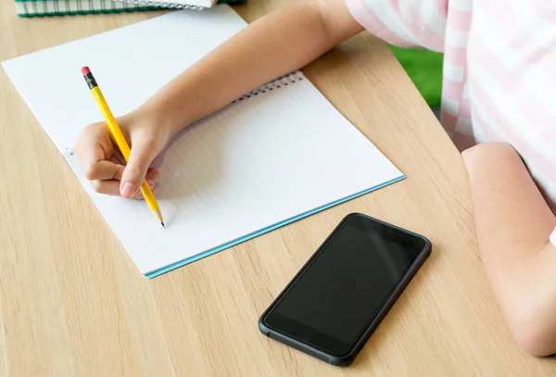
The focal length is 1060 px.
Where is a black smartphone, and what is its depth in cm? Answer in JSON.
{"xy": [346, 289], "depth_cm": 70.8}
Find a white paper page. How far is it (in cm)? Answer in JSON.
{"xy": [247, 175], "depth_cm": 80.9}
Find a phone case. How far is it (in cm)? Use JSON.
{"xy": [372, 326], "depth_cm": 68.8}
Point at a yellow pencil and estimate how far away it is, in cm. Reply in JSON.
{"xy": [120, 139], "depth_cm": 80.9}
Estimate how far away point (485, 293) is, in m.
0.713
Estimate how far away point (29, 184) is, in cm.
80.6
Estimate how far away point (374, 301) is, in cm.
70.1
